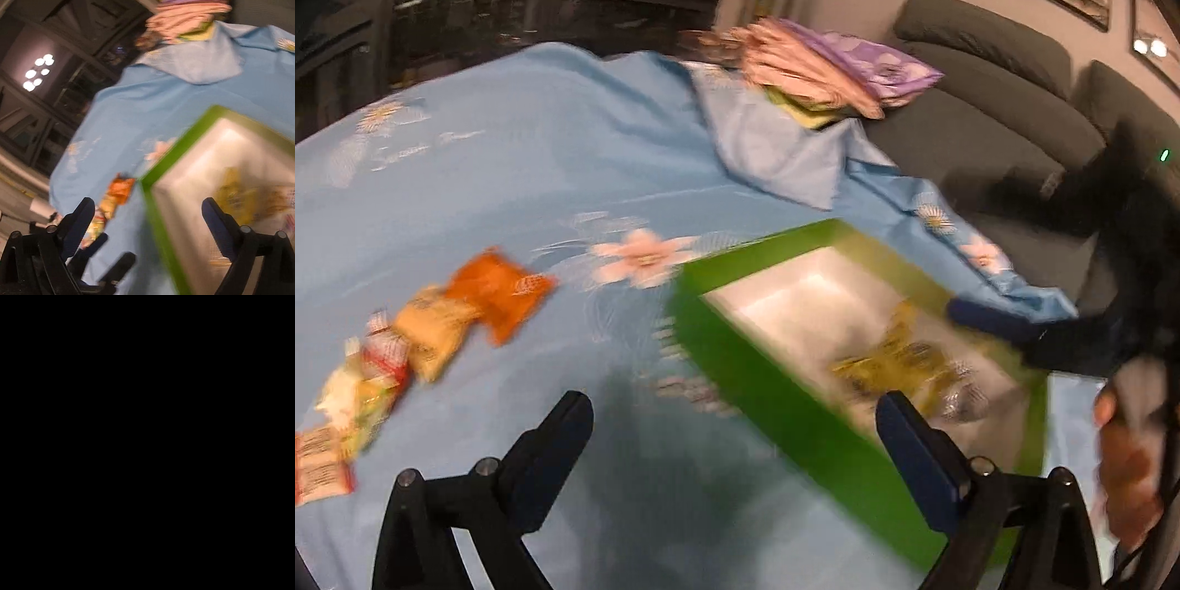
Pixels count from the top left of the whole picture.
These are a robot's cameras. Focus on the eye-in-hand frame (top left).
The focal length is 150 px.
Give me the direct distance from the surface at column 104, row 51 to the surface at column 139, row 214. 1.165 m
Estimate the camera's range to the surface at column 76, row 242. 0.066 m
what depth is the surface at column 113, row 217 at 0.383 m
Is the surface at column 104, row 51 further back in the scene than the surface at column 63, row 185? yep
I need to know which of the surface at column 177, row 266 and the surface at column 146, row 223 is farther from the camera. the surface at column 146, row 223
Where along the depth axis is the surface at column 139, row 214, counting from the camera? 0.314 m
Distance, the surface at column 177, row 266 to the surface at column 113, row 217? 0.293 m
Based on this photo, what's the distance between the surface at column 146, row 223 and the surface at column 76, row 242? 0.242 m
